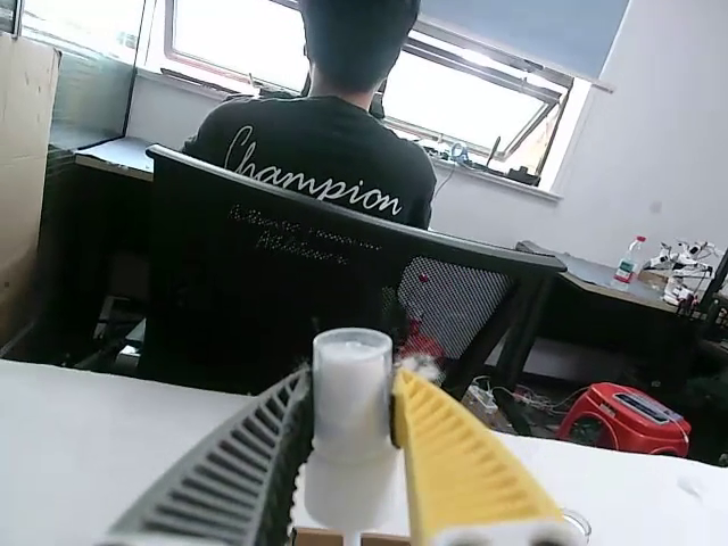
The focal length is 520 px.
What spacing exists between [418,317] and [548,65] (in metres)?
1.841

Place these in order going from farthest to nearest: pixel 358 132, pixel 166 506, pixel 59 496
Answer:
pixel 358 132
pixel 59 496
pixel 166 506

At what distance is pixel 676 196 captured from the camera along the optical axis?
7.718ft

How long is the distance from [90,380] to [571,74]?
2.191 m

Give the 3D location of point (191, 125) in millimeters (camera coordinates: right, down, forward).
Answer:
(-616, -534, 1920)

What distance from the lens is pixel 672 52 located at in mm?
2155

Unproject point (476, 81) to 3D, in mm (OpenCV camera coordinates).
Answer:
(490, -773, 2122)

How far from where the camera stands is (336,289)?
579 mm

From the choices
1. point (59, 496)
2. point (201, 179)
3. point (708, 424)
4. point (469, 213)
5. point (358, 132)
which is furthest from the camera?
point (469, 213)

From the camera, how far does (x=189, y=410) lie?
40.0 centimetres

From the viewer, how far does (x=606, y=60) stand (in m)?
2.105

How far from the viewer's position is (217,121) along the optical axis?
29.18 inches

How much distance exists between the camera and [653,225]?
2.380 m

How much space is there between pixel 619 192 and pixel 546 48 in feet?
2.398

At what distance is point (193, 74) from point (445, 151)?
41.18 inches

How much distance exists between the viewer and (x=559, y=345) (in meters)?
2.108

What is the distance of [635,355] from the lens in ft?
7.148

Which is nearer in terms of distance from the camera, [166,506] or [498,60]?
[166,506]

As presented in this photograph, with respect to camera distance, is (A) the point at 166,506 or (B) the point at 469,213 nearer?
(A) the point at 166,506

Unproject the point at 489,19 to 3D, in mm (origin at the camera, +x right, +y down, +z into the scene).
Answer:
(510, -959, 1986)

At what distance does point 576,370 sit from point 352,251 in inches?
74.77

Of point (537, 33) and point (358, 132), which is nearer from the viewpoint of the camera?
point (358, 132)

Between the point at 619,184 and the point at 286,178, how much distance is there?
2.041 metres
